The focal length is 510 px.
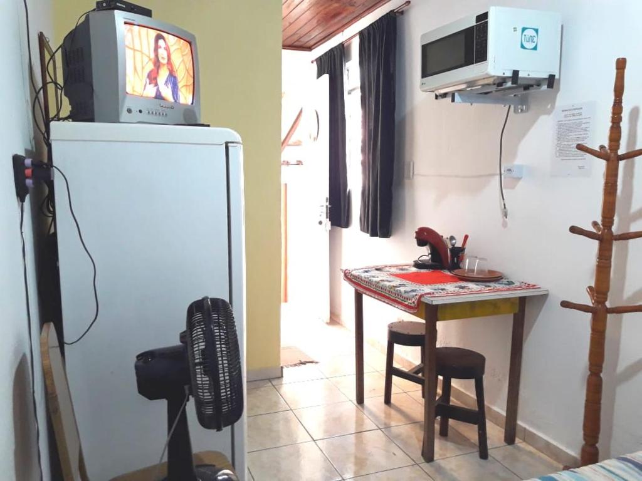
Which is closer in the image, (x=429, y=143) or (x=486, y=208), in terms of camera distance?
(x=486, y=208)

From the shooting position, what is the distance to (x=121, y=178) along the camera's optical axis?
1.43 meters

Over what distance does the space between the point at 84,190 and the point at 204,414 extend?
0.74 metres

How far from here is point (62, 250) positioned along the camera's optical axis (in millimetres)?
1403

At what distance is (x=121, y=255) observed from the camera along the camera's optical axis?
1.45 metres

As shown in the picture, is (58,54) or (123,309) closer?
(123,309)

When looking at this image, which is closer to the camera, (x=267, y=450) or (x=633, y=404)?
(x=633, y=404)

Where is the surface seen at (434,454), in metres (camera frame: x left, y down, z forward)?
(-0.55, 1.04, 2.46)

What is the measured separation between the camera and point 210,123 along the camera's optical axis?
314 cm

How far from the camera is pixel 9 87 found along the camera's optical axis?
117 centimetres

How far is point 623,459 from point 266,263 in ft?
7.67

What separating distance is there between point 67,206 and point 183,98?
1.87ft

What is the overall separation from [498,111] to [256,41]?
60.3 inches

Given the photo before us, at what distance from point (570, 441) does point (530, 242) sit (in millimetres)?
941

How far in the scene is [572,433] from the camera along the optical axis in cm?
233

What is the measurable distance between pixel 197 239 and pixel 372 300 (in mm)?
2717

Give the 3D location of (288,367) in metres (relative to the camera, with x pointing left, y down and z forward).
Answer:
(0.23, 0.91, 3.62)

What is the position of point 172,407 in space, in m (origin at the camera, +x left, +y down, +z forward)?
(0.34, 0.39, 1.17)

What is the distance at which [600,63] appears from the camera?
2141 millimetres

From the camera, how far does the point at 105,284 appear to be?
1448mm

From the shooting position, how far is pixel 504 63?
2.17m

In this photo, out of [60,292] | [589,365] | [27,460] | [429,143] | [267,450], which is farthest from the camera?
[429,143]

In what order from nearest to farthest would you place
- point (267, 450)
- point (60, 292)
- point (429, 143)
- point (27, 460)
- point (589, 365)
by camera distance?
point (27, 460) < point (60, 292) < point (589, 365) < point (267, 450) < point (429, 143)
